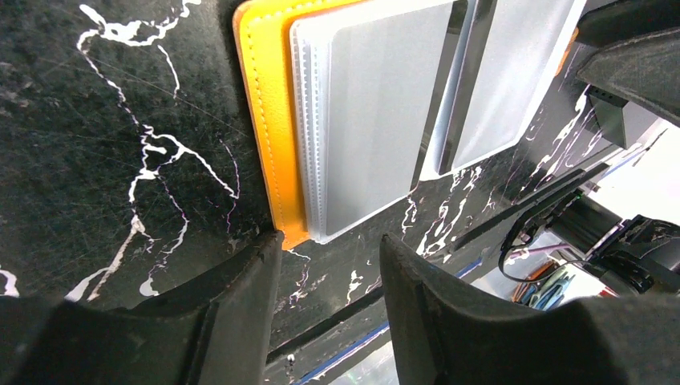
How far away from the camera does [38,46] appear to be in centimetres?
6.7

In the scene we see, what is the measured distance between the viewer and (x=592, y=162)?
16.86 inches

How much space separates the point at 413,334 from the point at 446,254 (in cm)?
24.5

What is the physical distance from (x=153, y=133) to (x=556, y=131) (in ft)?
0.970

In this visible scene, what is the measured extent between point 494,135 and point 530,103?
0.025m

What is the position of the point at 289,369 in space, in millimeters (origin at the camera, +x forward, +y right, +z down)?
(273, -35, 137)

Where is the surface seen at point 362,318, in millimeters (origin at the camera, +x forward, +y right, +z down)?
(298, 24, 106)

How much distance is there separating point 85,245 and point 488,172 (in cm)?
23.8

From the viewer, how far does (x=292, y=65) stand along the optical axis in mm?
94

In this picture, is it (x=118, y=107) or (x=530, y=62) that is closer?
(x=118, y=107)

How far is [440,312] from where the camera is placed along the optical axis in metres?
0.066

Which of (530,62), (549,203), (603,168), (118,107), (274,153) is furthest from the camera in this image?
(603,168)

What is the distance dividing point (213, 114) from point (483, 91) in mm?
107

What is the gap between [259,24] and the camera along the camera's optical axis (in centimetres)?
8.4

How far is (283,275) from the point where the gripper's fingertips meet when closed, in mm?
40

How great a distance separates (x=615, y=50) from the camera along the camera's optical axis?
14.7 centimetres

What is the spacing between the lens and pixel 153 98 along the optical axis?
8.6cm

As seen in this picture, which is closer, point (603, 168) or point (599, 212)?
point (599, 212)

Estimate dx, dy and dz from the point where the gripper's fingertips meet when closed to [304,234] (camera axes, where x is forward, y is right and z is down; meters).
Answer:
(0.006, -0.011, 0.000)

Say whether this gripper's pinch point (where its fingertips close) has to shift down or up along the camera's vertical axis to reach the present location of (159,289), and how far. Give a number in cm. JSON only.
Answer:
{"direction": "down", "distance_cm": 1.8}

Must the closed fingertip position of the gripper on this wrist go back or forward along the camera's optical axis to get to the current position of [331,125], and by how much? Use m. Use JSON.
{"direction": "back", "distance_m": 0.042}

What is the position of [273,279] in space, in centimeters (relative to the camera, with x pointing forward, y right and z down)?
(12.9, -2.3, 3.1)

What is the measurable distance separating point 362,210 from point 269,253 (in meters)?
0.049

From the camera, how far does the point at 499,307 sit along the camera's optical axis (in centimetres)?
6.9

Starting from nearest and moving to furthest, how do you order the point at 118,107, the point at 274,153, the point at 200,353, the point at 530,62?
the point at 200,353
the point at 118,107
the point at 274,153
the point at 530,62

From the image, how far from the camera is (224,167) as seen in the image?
11.2 cm
